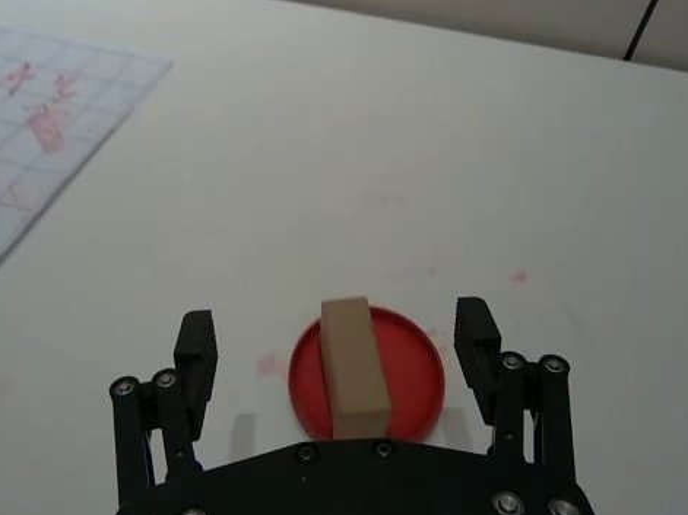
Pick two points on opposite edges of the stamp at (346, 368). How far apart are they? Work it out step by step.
Physical span ≈ 2.0 cm
Edges: (325, 372), (380, 364)
Span in pixels = √((380 - 325)² + (372 - 364)²) = 56 px
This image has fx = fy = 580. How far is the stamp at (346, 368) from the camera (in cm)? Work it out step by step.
Depth = focal length × physical span / span in pixels = 580 × 2.0 / 56 = 20.7 cm
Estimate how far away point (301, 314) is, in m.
0.267
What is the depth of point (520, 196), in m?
0.326
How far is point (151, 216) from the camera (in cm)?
30.2
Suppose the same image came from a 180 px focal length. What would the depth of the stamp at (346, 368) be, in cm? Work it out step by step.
Depth = focal length × physical span / span in pixels = 180 × 2.0 / 56 = 6.4 cm
